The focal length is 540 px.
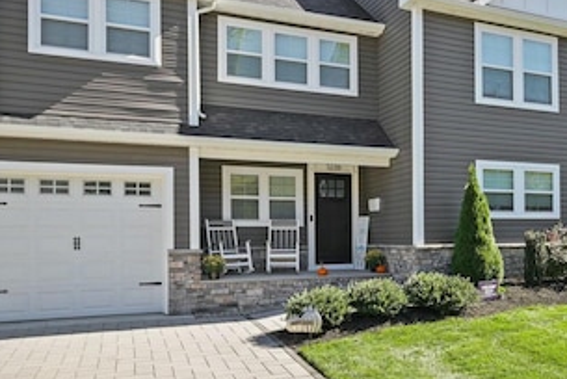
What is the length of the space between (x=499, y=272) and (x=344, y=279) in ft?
9.94

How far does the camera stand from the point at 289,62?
39.3 ft

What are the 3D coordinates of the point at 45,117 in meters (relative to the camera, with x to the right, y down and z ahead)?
(-3.78, -1.11, 9.92)

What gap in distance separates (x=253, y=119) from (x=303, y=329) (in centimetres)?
539

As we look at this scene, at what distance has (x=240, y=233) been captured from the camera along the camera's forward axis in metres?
11.8

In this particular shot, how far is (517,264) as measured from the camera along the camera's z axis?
10.4 m

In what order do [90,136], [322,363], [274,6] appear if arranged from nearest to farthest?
[322,363], [90,136], [274,6]

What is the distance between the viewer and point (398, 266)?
10.6m

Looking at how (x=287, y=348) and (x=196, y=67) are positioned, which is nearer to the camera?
(x=287, y=348)

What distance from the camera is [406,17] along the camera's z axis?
11004 millimetres

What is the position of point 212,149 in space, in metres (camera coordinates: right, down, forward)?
(-1.22, -0.70, 10.60)

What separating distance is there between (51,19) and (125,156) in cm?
256

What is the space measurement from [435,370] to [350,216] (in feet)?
24.0

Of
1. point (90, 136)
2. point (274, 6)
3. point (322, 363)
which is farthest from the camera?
point (274, 6)

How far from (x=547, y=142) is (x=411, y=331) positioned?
6744 mm

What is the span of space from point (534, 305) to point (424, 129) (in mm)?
4123

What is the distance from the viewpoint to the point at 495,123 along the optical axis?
11.0 meters

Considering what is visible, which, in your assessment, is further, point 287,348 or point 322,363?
point 287,348

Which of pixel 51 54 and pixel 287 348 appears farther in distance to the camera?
pixel 51 54

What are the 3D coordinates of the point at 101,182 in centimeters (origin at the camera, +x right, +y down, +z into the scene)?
(-303, -6, 1011)

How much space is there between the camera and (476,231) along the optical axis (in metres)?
9.21

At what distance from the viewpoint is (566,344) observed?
555 cm

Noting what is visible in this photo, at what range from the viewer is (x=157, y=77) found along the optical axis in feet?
34.5
